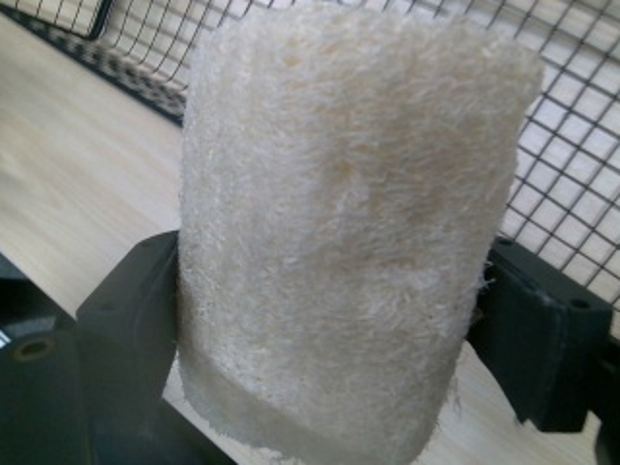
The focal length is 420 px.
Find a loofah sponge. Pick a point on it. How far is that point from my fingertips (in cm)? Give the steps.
Where the fingertips would meet: pixel (315, 264), depth ≈ 11.2 cm
Loofah sponge: pixel (359, 105), depth ≈ 5.6 cm
Forward = object depth − fingertip depth = 5.6 − 11.2 = -5.6 cm
Right of the fingertips ≈ 0.1 cm
Down from the fingertips ≈ -2.5 cm
Straight-line distance = √(forward² + right² + down²) = √((-5.6)² + 0.1² + (-2.5)²) = 6.1 cm
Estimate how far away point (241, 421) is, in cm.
8.0
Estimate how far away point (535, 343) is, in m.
0.073
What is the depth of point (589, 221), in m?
0.196
